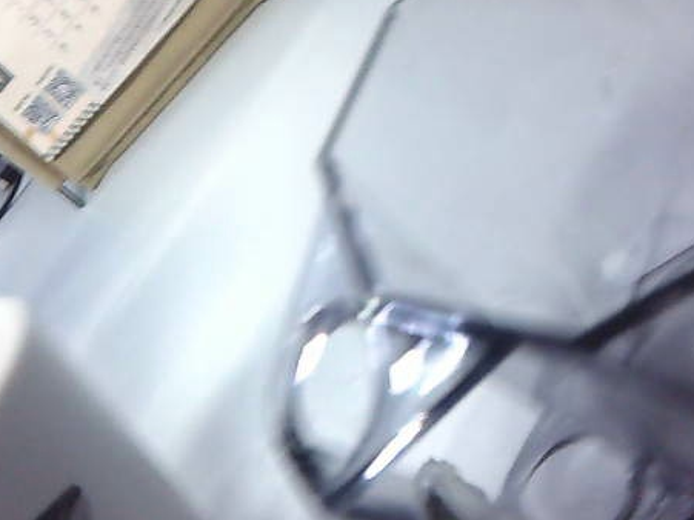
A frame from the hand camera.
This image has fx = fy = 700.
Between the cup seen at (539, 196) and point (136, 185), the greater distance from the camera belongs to point (136, 185).
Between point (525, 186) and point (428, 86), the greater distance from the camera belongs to point (428, 86).
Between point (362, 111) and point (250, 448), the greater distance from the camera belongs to point (362, 111).
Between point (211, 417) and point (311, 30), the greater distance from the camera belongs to point (311, 30).
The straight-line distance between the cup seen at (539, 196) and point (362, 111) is 0.102 meters.
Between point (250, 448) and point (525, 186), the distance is 0.127 meters.
